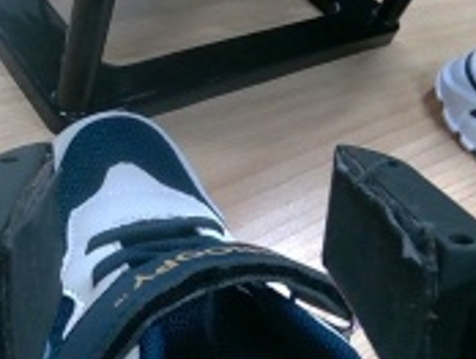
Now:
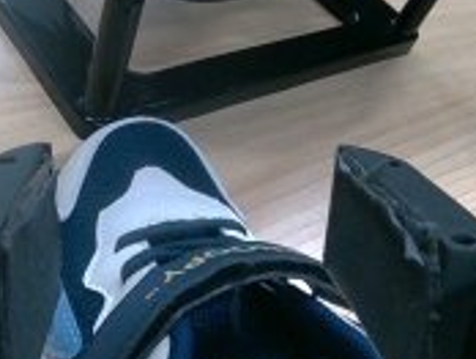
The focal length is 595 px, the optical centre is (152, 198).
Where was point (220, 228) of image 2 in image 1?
[196, 228]
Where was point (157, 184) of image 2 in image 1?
[131, 182]
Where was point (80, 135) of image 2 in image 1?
[53, 130]
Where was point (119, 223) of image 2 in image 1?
[90, 223]
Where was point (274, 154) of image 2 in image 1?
[254, 148]
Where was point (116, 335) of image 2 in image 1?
[84, 344]
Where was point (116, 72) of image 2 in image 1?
[90, 65]
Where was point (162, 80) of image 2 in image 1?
[138, 73]
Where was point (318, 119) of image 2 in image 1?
[299, 111]
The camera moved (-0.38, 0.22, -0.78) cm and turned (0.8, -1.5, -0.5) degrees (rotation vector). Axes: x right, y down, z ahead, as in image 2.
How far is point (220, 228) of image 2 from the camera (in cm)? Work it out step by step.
In image 1: (196, 228)
Lens distortion: small
With the camera's turn undone = (196, 228) rotated by (-0.8, 1.5, 0.5) degrees = (211, 237)
Shift in x = 211 - 220 = -9 px, too small to triangulate
Depth by eye ~ 19.6 cm
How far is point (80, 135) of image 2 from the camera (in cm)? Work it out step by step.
In image 1: (53, 130)
Lens distortion: small
With the camera's turn undone = (53, 130) rotated by (-0.8, 1.5, 0.5) degrees = (70, 138)
Shift in x = 70 - 80 = -10 px
Pixels from centre = 70 - 152 = -82 px
Depth = (focal length * move right - pixels from centre * move ahead) / shift = (595 * (-0.38) - (-82) * (-0.78)) / (-10) = (-226.1 - 63.96) / (-10) = -290.06 / (-10) = 29.0 cm
